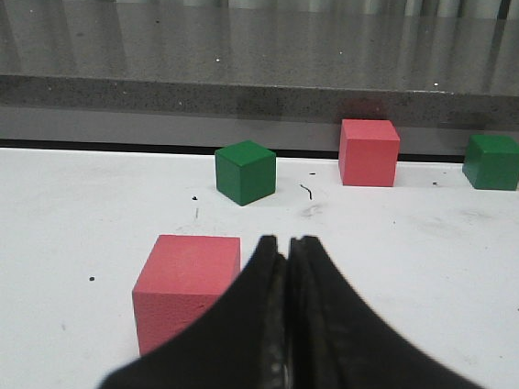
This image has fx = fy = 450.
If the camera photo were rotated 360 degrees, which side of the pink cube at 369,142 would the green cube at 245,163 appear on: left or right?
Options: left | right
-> left
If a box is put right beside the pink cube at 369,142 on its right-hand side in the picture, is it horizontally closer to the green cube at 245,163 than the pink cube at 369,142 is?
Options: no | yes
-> no
